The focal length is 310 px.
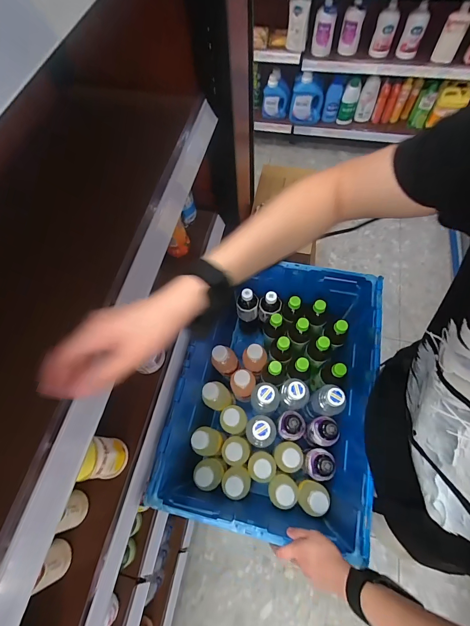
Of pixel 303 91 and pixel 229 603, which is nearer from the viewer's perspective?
pixel 229 603

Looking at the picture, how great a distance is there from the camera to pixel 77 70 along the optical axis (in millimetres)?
567

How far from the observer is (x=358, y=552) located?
0.535 metres

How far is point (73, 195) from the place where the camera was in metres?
0.870

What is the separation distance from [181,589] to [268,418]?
870 millimetres

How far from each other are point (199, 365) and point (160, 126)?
652 mm

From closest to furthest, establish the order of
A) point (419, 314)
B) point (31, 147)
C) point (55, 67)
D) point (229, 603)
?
point (55, 67)
point (31, 147)
point (229, 603)
point (419, 314)

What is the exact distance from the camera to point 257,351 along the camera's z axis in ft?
2.584

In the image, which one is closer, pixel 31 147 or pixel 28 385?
pixel 31 147

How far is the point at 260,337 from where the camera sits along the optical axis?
102.2 cm

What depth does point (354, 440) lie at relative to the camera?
2.324 ft

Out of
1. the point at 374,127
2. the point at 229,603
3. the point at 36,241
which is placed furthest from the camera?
the point at 374,127

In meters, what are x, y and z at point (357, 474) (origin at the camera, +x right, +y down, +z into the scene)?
(0.274, 0.361, 0.691)

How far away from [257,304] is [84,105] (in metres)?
0.605

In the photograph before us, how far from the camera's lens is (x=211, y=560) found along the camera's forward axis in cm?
114.9

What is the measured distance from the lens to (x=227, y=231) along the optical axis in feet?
2.855

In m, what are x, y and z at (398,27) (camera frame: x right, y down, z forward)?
(0.756, -1.319, 1.436)

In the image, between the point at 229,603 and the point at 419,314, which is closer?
the point at 229,603

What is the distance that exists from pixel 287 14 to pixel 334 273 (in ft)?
4.271

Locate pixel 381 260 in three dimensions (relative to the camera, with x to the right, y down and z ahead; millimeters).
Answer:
(751, -267, 1591)

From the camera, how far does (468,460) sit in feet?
1.063

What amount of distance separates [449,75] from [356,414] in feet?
5.968

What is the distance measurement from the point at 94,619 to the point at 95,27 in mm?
1137
